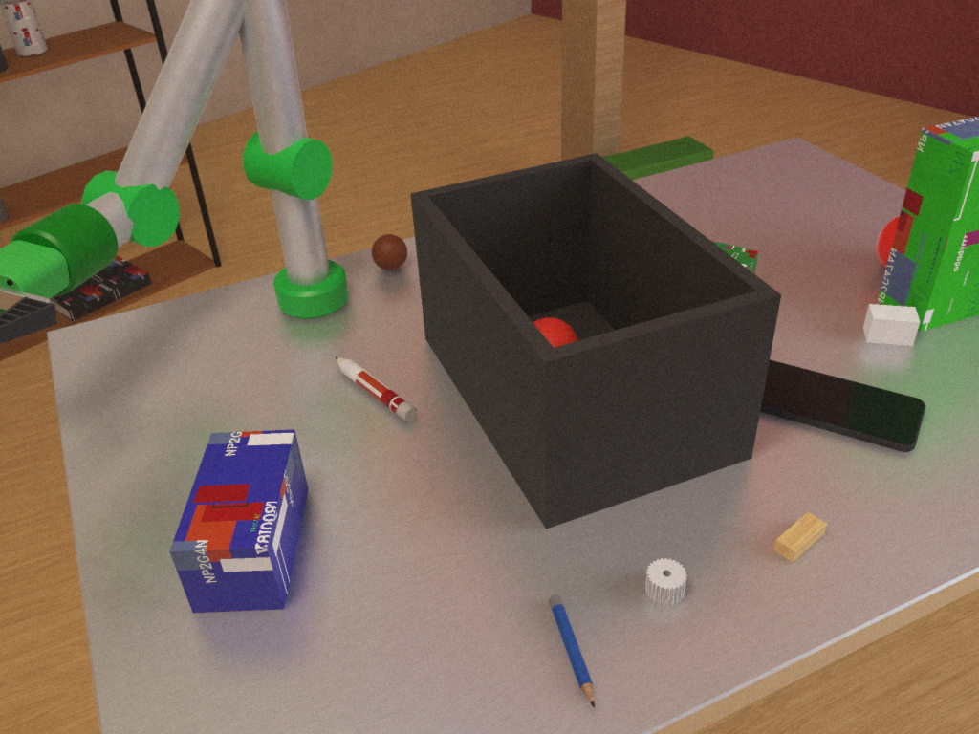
Query: Tell me the width of the gear in the real world. No need to be exact. Tell me briefly.
Result: 28 mm or so.
Query: Please tell me the depth of the ball as seen from the camera. No need to be exact. Tell me briefly.
Result: 1045 mm from the camera.
Query: What is the Euclidean distance between the pencil at column 572, row 647 and the ball at column 389, row 252? No need to be exact. Tell me briefly.
Result: Best guess: 559 mm.
